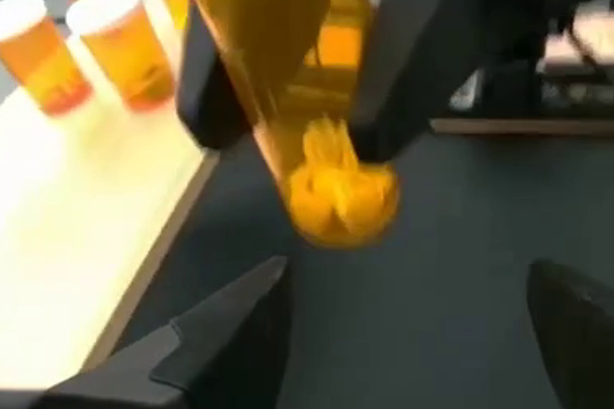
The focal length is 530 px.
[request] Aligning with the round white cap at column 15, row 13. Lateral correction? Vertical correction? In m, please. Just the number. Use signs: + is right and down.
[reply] (-0.229, -0.052)
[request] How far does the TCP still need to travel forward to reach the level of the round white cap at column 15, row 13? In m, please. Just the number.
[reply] 0.252
